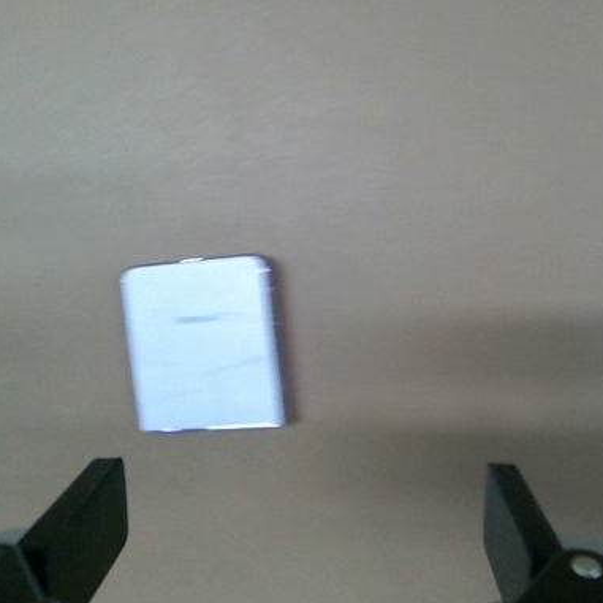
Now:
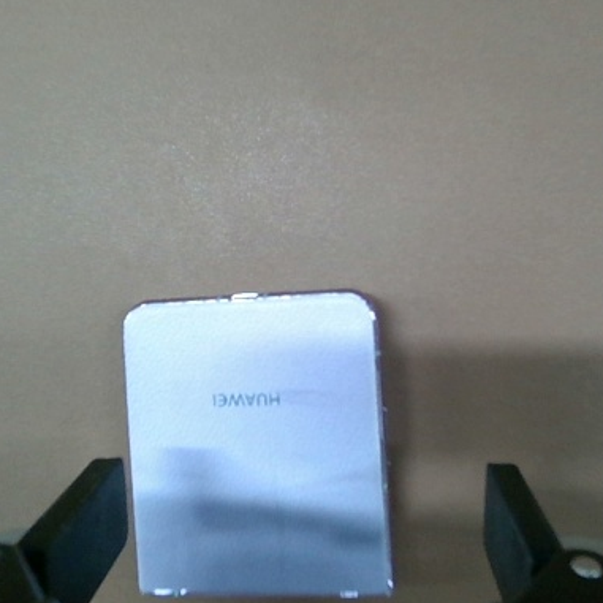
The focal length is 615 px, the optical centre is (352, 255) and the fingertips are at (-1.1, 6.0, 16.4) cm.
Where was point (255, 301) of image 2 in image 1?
[200, 263]
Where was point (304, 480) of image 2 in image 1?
[229, 364]
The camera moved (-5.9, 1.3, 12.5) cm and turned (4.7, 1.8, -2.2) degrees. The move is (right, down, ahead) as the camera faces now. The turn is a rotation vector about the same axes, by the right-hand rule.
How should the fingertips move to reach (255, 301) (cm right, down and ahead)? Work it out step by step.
In image 1: (200, 263)
Lens distortion: small
With the camera's turn undone = (200, 263) rotated by (-4.7, -1.8, 2.2) degrees = (177, 308)
Parallax in x = 177 − 255 = -78 px
Pixels from centre = 177 − 352 = -175 px
Depth = (focal length × move right − pixels from centre × move ahead) / parallax = (615 × (-5.9) − (-175) × 12.5) / (-78) = (-3628.5 − (-2187.5)) / (-78) = -1441 / (-78) = 18.5 cm
Right of the camera = (x − centre x) × depth / focal length = (255 − 352) × 18.5 / 615 = -2.9 cm
Down from the camera = (y − centre y) × depth / focal length = (301 − 255) × 18.5 / 615 = 1.4 cm
Offset = (right, down, depth) − fingertips = (-2.9, 1.4, 18.5) − (-1.1, 6.0, 16.4) = (-1.8, -4.6, 2.1) cm
If I closed now, would that point be between the fingertips? no
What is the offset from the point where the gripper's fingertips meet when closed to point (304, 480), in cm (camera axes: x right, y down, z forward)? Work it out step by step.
In image 1: (229, 364)
Lens distortion: small
With the camera's turn undone = (229, 364) rotated by (-4.7, -1.8, 2.2) degrees = (201, 413)
Parallax in x = 201 − 304 = -103 px
Pixels from centre = 201 − 352 = -151 px
Depth = (focal length × move right − pixels from centre × move ahead) / parallax = (615 × (-5.9) − (-151) × 12.5) / (-103) = (-3628.5 − (-1887.5)) / (-103) = -1741 / (-103) = 16.9 cm
Right of the camera = (x − centre x) × depth / focal length = (304 − 352) × 16.9 / 615 = -1.3 cm
Down from the camera = (y − centre y) × depth / focal length = (480 − 255) × 16.9 / 615 = 6.2 cm
Offset = (right, down, depth) − fingertips = (-1.3, 6.2, 16.9) − (-1.1, 6.0, 16.4) = (-0.2, 0.2, 0.5) cm
If I closed now, would that point be between the fingertips? yes
